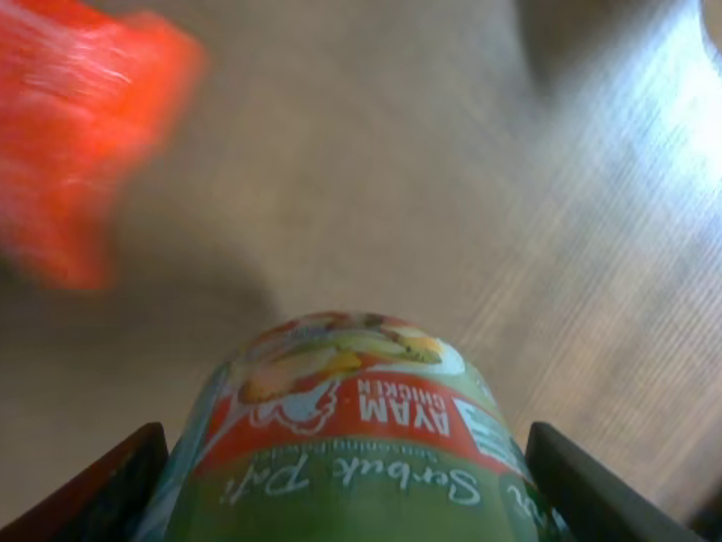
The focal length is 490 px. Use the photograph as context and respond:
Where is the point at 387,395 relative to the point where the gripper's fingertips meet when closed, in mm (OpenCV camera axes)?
(6, -17, -26)

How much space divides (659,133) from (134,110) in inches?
7.00

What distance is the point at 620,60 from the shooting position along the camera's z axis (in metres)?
0.157

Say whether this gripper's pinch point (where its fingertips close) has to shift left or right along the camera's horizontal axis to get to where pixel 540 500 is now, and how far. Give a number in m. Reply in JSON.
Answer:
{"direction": "right", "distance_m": 0.028}

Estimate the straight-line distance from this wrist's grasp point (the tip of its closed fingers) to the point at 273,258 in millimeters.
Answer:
102

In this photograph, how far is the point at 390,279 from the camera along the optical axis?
184 millimetres

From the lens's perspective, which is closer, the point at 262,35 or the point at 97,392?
the point at 262,35

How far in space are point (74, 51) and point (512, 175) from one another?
149 mm

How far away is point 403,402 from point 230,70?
13.7cm

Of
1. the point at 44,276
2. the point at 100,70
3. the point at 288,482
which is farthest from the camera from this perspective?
the point at 44,276

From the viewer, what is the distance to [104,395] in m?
0.206

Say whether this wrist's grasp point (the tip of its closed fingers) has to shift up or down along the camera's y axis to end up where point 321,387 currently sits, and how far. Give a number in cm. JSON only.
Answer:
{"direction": "up", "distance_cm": 1.8}

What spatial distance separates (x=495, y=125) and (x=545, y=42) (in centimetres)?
2.9

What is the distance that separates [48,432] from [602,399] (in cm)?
23.8

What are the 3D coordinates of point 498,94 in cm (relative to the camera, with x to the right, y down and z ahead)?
(4.6, -5.9, 16.2)

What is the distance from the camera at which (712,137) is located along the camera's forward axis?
0.536ft

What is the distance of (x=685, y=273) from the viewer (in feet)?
0.586

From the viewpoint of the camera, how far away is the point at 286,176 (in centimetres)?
17.3

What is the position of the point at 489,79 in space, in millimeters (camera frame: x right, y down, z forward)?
(42, -63, 161)

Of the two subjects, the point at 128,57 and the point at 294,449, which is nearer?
the point at 294,449

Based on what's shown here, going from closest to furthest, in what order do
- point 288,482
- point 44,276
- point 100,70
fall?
point 288,482 < point 100,70 < point 44,276

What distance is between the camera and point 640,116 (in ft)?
0.532

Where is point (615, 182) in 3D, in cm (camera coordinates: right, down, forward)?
(8.8, -3.0, 17.0)

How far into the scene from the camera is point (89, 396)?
0.207m

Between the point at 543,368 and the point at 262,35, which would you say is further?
the point at 543,368

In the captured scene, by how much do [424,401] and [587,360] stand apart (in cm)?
14.7

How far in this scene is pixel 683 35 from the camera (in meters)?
0.154
